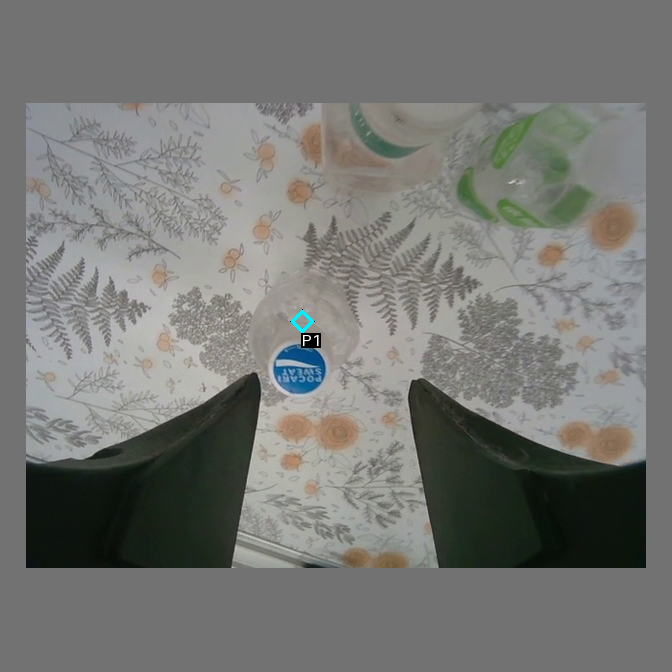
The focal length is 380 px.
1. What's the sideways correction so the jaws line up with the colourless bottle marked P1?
0.7 inches left
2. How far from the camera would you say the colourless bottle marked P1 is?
7.7 inches
